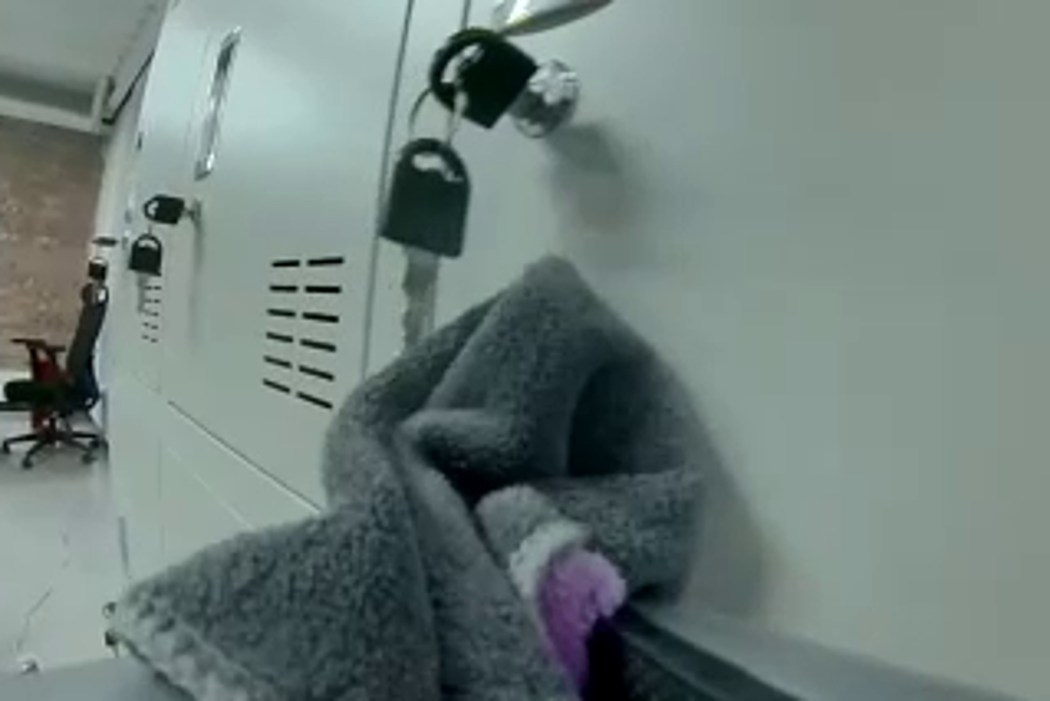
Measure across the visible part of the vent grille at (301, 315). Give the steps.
True span ≈ 6.2 cm
Endpoints: (299, 402), (304, 257)
Span in the image = √((304 − 299)² + (402 − 257)²) = 145 px
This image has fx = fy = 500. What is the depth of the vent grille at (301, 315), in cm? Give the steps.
Depth = focal length × true span ÷ span in the image = 500 × 6.2 ÷ 145 = 21.4 cm
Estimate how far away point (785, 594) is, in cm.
8.7
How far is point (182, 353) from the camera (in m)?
0.314
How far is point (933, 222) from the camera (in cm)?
7.4
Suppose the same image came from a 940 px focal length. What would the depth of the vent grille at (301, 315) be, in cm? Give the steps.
Depth = focal length × true span ÷ span in the image = 940 × 6.2 ÷ 145 = 40.2 cm
